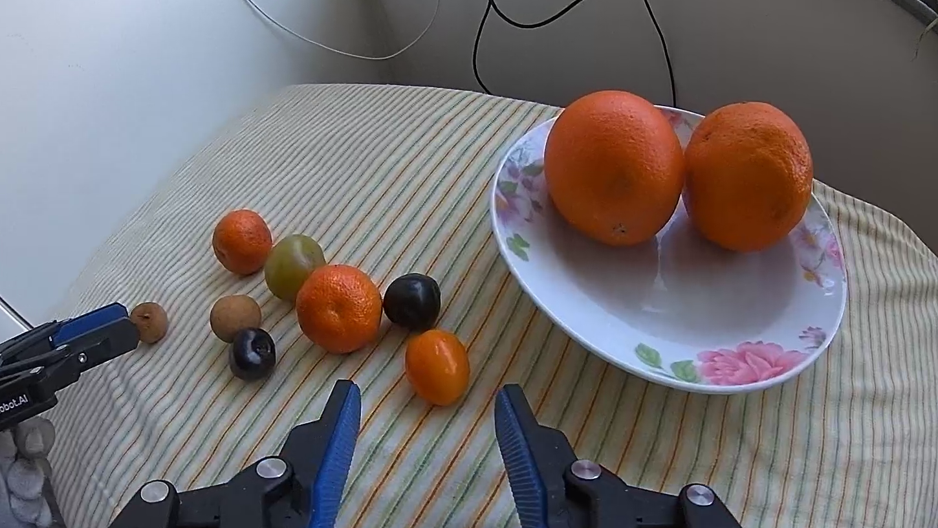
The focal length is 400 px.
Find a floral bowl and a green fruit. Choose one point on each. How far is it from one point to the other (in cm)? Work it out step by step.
Floral bowl: at (680, 311), depth ≈ 14.1 cm
Green fruit: at (296, 255), depth ≈ 19.0 cm
Offset across the image ≈ 17.2 cm
Depth offset = 19.0 - 14.1 = 4.9 cm
Straight-line distance = √(offset across the image² + depth offset²) = √(17.2² + 4.9²) = 17.9 cm
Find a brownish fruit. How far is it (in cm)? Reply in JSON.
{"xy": [231, 314], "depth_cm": 17.7}
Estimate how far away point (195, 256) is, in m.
0.256
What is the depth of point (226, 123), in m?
0.406
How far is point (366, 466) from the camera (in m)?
0.140
